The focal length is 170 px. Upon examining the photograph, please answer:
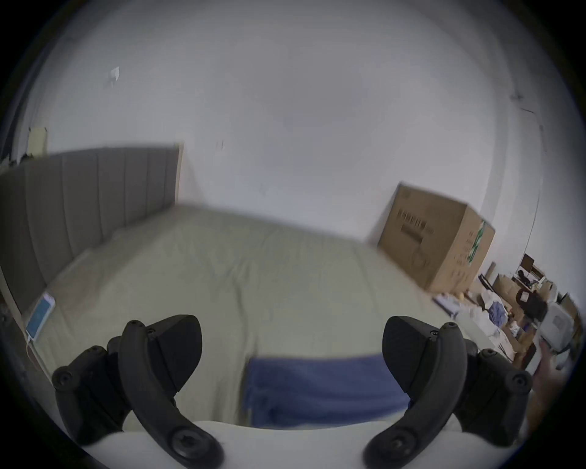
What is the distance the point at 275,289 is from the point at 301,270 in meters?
0.162

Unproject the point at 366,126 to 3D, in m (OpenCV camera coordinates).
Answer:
(0.473, -0.710, 0.921)

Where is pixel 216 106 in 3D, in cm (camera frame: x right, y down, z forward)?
(-47.2, -78.8, 80.3)

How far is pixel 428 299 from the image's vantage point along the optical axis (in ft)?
2.168

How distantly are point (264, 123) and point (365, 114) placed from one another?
0.650 m

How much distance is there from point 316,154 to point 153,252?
3.218 ft

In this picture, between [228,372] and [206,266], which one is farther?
[206,266]

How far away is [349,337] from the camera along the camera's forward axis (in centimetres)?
39.3

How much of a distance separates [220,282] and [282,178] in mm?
763

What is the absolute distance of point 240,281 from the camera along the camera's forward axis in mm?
497

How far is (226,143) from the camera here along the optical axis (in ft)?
2.994

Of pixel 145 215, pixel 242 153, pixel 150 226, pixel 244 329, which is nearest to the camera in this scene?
pixel 244 329

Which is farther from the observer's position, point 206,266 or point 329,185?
point 329,185

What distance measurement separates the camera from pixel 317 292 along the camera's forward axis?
0.548 meters

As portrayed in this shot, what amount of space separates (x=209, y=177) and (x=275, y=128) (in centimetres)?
51.2

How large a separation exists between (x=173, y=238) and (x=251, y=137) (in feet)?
2.357

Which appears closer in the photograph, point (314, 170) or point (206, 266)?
point (206, 266)

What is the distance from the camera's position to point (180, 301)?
34.9 cm

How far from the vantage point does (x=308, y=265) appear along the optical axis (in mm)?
695

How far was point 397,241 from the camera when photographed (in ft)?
3.366

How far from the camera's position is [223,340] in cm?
30.3

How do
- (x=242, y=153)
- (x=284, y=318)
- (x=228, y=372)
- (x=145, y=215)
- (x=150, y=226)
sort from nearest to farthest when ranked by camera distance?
(x=228, y=372) → (x=284, y=318) → (x=150, y=226) → (x=145, y=215) → (x=242, y=153)

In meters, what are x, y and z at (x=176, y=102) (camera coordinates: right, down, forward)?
(-0.766, -0.868, 0.737)
